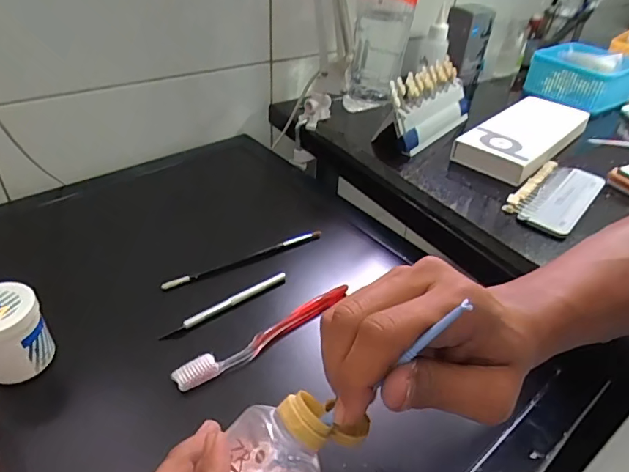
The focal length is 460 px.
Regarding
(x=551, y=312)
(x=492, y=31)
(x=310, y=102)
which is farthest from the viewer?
(x=492, y=31)

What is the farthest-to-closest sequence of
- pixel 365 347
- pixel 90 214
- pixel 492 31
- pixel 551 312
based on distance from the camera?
1. pixel 492 31
2. pixel 90 214
3. pixel 551 312
4. pixel 365 347

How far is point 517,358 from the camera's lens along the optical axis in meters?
0.23

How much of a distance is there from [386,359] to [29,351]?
31.0cm

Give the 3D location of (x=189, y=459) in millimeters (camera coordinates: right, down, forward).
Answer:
(-64, 115, 235)

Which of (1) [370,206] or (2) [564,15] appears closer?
(1) [370,206]

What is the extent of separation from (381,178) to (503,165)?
14.3cm

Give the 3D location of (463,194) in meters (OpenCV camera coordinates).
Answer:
(0.165, -0.046, 0.506)

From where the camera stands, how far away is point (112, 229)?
0.59 meters

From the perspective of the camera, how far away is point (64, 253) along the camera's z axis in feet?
1.92

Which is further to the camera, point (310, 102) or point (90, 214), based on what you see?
point (310, 102)

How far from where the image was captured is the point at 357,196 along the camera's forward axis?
598 mm

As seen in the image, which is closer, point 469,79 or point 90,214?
point 90,214

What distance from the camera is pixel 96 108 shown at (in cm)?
68.1

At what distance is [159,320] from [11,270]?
18.9 centimetres

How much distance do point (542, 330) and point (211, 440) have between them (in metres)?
0.20

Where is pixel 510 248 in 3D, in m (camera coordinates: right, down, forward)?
(0.190, 0.012, 0.445)

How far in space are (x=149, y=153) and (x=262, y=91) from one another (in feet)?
0.68

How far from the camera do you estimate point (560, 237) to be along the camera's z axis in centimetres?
44.7

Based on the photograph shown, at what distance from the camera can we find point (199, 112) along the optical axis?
68.1 centimetres

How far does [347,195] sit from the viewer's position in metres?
0.61

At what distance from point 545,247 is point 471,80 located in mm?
448

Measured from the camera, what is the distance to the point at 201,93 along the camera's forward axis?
703mm
